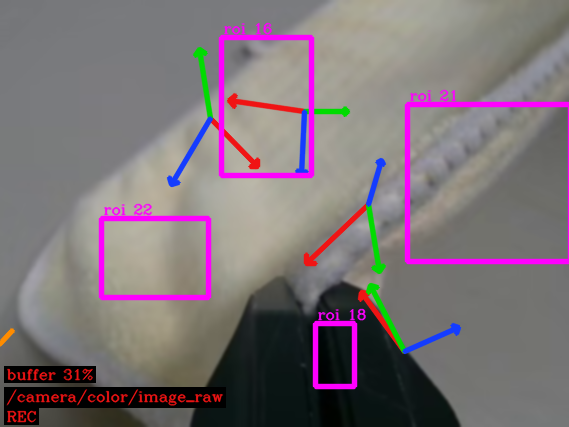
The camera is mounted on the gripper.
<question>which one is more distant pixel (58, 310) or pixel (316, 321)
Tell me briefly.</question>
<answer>Pixel (58, 310), I'd say.</answer>
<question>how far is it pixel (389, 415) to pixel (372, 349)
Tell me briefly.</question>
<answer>1 cm</answer>
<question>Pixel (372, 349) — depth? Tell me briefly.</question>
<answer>The camera is 7 cm from pixel (372, 349).</answer>
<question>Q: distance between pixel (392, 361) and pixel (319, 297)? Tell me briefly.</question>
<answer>Roughly 2 cm.</answer>
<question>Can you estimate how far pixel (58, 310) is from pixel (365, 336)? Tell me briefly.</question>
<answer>I get 16 cm.</answer>
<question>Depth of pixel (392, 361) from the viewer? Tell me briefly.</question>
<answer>Looks like 7 cm.</answer>
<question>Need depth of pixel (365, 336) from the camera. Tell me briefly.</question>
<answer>7 cm, roughly.</answer>
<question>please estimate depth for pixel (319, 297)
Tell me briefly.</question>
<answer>That's 8 cm.</answer>
